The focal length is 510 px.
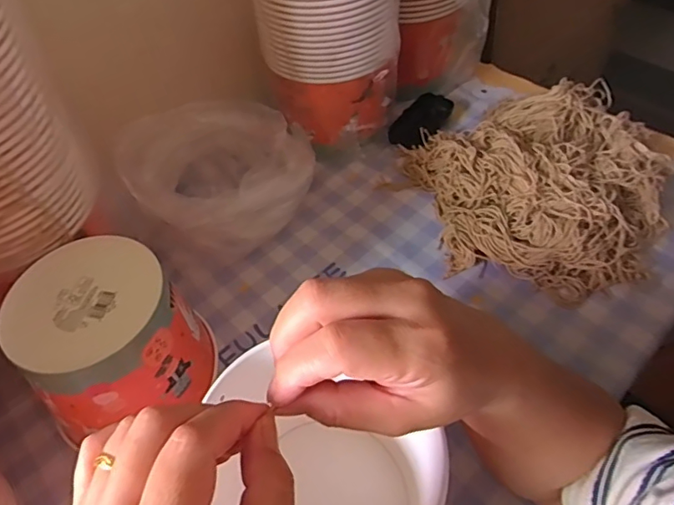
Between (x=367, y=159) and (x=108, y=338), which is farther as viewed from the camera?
(x=367, y=159)

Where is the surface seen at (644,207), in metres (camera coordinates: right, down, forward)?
(0.343, -0.051, 0.592)

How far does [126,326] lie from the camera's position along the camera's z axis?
1.287ft

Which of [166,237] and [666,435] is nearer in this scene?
[666,435]

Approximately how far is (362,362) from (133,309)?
267 millimetres

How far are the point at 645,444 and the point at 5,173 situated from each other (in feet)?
1.568

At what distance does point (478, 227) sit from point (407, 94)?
0.290m

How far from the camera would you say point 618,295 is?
1.805ft

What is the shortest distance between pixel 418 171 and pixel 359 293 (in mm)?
476

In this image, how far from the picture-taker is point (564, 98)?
2.117 feet

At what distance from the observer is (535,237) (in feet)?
1.834

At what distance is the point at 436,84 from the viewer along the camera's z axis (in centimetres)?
76.8

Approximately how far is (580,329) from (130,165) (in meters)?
0.507

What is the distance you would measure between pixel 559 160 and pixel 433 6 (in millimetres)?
261

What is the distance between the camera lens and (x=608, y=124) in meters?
0.652

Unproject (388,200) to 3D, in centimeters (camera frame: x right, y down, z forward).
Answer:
(6.5, -6.7, 64.6)

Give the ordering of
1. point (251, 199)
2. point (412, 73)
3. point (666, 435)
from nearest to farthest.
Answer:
point (666, 435)
point (251, 199)
point (412, 73)

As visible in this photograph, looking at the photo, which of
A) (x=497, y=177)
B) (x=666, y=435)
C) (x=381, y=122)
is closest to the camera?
(x=666, y=435)

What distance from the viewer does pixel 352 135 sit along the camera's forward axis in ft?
2.207

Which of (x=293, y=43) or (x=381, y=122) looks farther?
(x=381, y=122)

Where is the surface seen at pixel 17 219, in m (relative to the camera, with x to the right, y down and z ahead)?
(-0.259, -0.027, 0.399)

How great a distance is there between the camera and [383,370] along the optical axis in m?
0.200

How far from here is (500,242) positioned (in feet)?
1.823
